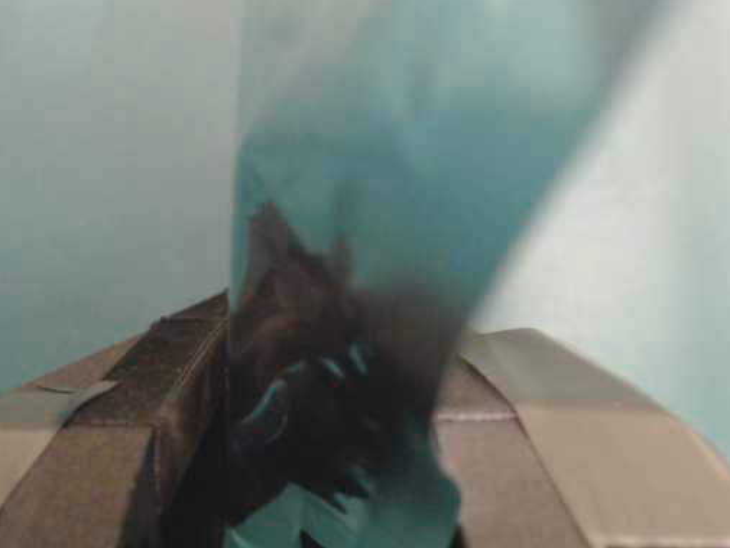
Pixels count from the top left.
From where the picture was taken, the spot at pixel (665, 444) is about 8.6 cm away.
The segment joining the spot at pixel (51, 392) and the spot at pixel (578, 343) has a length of 12.1 cm.
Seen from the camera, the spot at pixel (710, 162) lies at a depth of 21.7 cm.
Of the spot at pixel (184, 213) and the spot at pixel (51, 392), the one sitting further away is the spot at pixel (184, 213).
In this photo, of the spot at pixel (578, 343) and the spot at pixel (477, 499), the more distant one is the spot at pixel (578, 343).
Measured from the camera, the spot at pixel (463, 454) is 8.5 cm away.
